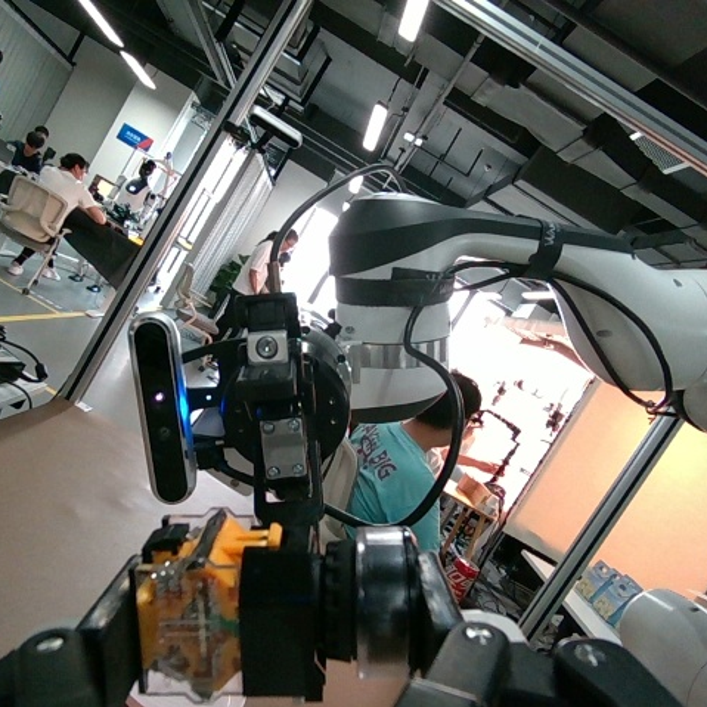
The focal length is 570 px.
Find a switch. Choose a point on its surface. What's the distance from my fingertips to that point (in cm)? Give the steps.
Where the fingertips would meet: at (284, 576), depth ≈ 16.4 cm
Switch: at (198, 619), depth ≈ 12.4 cm
Ahead = object depth − fingertip depth = 12.4 − 16.4 = -4.0 cm
Right of the fingertips ≈ -1.6 cm
Down from the fingertips ≈ -0.6 cm
Distance = √(ahead² + right² + down²) = √((-4.0)² + (-1.6)² + (-0.6)²) = 4.3 cm
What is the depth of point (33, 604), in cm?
66.6
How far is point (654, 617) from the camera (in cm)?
71.4
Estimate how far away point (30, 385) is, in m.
1.225
